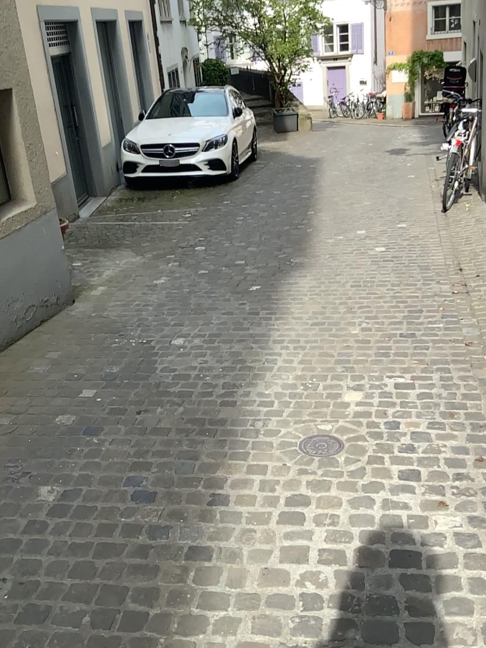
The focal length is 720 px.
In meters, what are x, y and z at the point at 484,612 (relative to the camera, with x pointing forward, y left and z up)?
(2.07, -0.68, -0.81)

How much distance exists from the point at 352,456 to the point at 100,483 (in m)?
0.99

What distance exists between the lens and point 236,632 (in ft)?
6.75

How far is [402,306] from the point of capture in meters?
4.48

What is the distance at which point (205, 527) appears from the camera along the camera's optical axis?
251 cm

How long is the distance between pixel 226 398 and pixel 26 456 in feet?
3.13

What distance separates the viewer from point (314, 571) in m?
2.26

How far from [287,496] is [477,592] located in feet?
2.46

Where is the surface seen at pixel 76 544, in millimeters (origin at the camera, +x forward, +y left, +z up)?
(2460, 559, -740)

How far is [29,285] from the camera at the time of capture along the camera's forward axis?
15.6 feet

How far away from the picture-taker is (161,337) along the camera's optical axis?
4313mm

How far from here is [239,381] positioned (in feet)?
12.0

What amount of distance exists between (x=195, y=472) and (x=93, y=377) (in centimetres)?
116

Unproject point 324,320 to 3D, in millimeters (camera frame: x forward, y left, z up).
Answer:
(4381, -495, 24)

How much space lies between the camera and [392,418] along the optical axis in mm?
3157

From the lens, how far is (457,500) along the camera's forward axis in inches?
101
